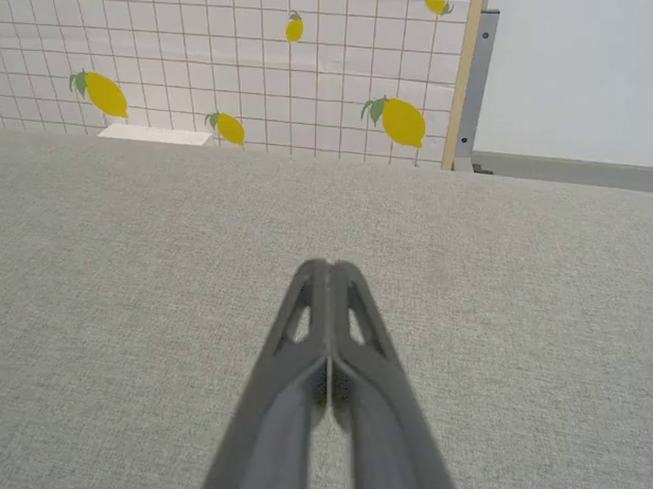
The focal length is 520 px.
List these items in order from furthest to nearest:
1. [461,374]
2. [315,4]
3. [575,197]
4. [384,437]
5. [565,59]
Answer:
[565,59] → [315,4] → [575,197] → [461,374] → [384,437]

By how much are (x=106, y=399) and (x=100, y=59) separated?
913 mm

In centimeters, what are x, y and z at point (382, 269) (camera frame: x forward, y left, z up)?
(34.2, -3.6, -1.6)

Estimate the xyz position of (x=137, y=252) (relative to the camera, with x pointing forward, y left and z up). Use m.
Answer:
(0.343, 0.125, -0.005)

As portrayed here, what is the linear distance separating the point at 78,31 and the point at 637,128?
112.5 cm

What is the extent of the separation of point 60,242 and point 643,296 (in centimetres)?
38.1

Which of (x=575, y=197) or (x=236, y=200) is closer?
(x=236, y=200)

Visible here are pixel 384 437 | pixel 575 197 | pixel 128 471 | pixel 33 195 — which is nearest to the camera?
pixel 384 437

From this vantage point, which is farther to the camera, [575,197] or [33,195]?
[575,197]

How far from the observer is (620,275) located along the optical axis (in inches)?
13.94

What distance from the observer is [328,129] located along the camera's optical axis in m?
1.004

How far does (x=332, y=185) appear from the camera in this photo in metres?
0.438

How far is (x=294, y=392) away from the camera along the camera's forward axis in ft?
0.247

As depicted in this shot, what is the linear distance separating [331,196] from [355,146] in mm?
612

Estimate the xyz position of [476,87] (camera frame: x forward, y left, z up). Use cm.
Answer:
(104.6, -30.0, 31.4)

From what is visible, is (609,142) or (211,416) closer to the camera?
(211,416)

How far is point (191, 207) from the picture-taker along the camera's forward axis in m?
0.393

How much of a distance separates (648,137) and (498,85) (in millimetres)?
333

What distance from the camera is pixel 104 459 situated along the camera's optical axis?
23.1 cm

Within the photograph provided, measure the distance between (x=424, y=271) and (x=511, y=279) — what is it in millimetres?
55

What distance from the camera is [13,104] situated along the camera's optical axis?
107.8 centimetres

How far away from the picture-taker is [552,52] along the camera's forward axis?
1.006 m

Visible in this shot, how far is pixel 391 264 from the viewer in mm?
347
